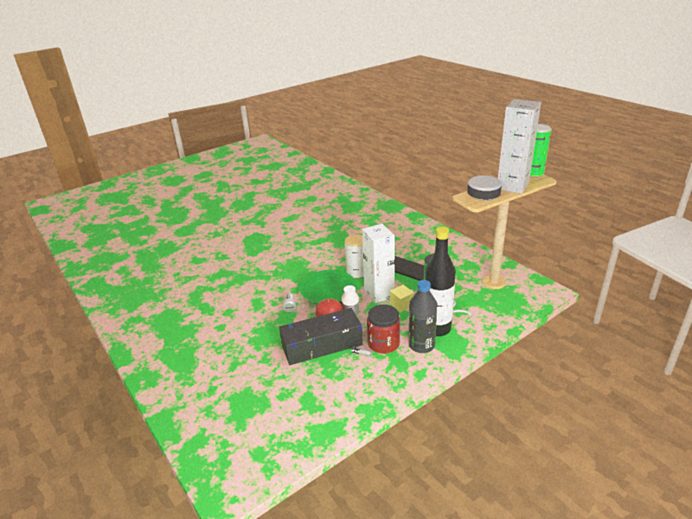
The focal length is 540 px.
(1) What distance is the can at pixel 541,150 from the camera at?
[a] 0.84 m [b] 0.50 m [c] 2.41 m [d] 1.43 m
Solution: d
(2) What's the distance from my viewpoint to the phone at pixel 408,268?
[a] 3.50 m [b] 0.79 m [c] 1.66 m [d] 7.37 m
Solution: c
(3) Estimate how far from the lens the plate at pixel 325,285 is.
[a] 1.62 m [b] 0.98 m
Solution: a
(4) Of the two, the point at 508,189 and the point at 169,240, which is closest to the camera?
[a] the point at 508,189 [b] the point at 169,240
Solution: a
